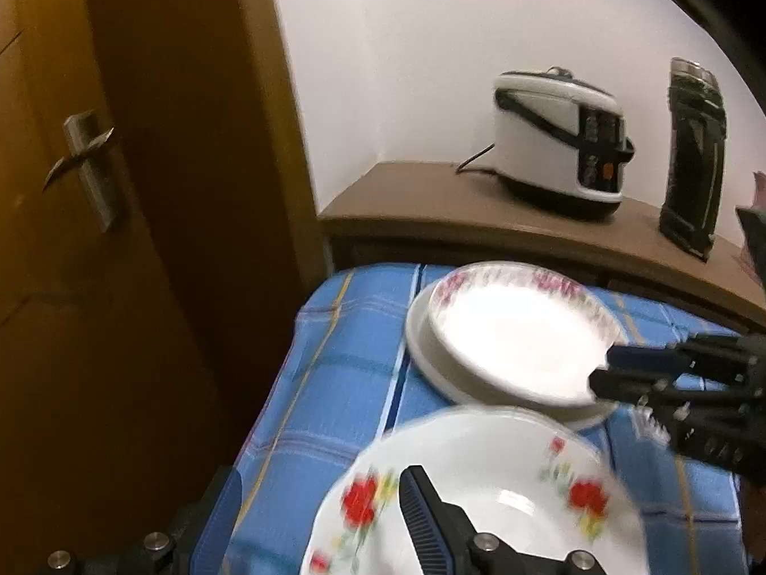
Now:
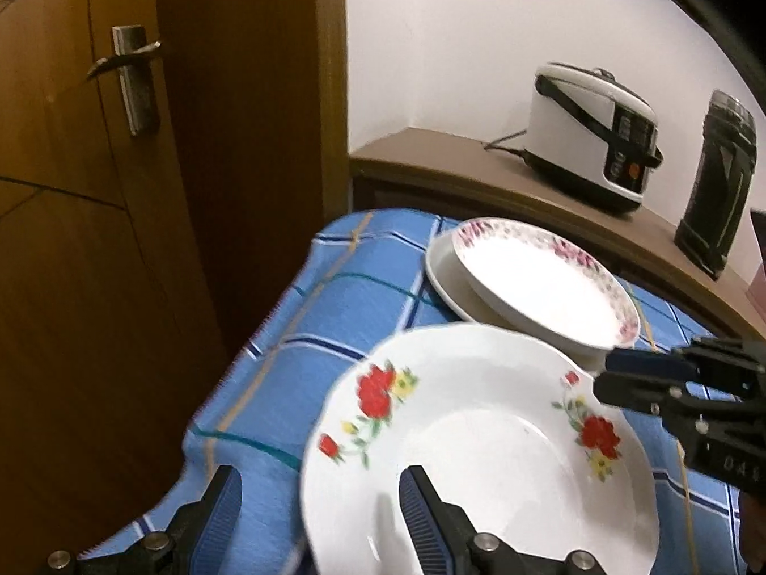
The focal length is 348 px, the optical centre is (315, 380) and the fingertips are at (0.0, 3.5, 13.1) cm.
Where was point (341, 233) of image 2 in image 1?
[324, 303]
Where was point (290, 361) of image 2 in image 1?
[284, 467]
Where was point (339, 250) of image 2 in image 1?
[322, 327]
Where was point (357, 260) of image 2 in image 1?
[340, 339]
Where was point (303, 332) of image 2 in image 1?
[296, 429]
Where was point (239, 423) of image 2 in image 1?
[241, 533]
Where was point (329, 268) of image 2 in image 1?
[314, 350]
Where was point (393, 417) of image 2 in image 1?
[381, 519]
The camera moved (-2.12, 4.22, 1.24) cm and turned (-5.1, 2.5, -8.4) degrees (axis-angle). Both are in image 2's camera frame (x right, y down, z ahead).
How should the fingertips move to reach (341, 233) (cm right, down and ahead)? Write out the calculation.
Same point in image 1: (324, 303)
Lens distortion: too large to triangulate
Estimated depth ≈ 32.6 cm
Right of the camera ≈ 2.6 cm
Down from the camera ≈ -14.7 cm
Offset = (right, down, depth) - fingertips = (2.6, -14.7, 32.6) - (0.0, 3.5, 13.1) = (2.6, -18.2, 19.5) cm
Between the fingers? no
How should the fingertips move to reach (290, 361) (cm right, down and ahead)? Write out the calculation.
Same point in image 1: (284, 467)
Lens distortion: small
With the camera's turn undone = (284, 467) rotated by (5.1, -2.5, 8.4) degrees = (259, 429)
Parallax in y = 429 - 361 = 68 px
Pixels from centre = 429 - 380 = 49 px
Depth = (focal length * move down - pixels from centre * move ahead) / parallax = (348 * 4.22 - 49 * 1.24) / 68 = (1468.56 - 60.76) / 68 = 1407.8 / 68 = 20.7 cm
Right of the camera = (x - centre x) * depth / focal length = (290 - 315) * 20.7 / 348 = -1.5 cm
Down from the camera = (y - centre y) * depth / focal length = (361 - 380) * 20.7 / 348 = -1.1 cm
Offset = (right, down, depth) - fingertips = (-1.5, -1.1, 20.7) - (0.0, 3.5, 13.1) = (-1.5, -4.6, 7.6) cm
Between the fingers? no
